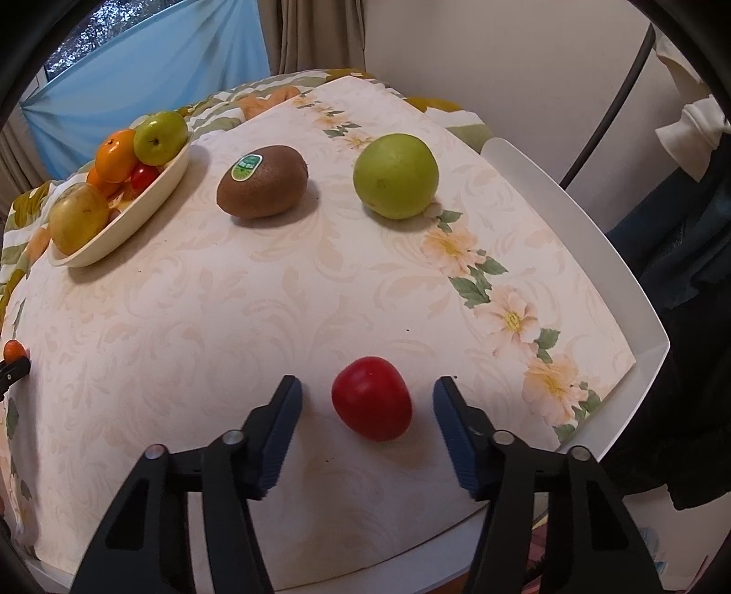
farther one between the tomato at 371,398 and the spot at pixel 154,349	the spot at pixel 154,349
